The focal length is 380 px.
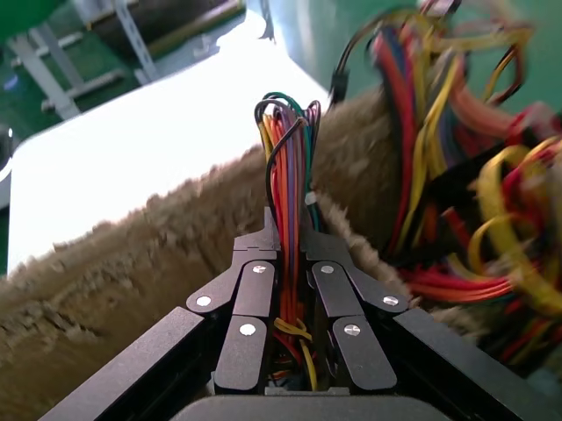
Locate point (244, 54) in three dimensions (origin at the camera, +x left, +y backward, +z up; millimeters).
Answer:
(80, -825, 336)

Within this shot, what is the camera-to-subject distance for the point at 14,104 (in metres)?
2.267

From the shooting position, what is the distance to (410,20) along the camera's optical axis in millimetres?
195

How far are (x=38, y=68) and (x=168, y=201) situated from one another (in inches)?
49.59

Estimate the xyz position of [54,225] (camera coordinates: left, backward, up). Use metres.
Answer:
(0.373, -0.606, -0.025)

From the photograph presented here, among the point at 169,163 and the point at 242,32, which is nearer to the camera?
the point at 169,163

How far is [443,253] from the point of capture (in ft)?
0.597

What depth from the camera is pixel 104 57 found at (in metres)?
2.447

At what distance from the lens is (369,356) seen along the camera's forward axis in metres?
0.082

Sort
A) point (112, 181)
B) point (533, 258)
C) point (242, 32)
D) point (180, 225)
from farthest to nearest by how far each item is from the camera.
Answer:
point (242, 32) > point (112, 181) > point (180, 225) > point (533, 258)

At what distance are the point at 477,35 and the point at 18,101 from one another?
2.792 metres

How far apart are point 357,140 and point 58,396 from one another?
0.724ft

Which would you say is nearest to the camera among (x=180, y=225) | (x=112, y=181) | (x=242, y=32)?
(x=180, y=225)

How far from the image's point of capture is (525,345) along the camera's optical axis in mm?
157

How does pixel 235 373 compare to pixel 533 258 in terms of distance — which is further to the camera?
pixel 533 258

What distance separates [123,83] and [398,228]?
234.3 centimetres

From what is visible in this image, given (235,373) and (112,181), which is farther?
(112,181)

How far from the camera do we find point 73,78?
213.0 centimetres

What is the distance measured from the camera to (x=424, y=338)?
88mm

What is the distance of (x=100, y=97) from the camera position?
2.146 meters

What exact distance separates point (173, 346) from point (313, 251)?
5.8cm

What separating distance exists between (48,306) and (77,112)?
132.5 cm

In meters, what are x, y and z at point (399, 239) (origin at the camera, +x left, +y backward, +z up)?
(-0.061, -0.200, -0.015)
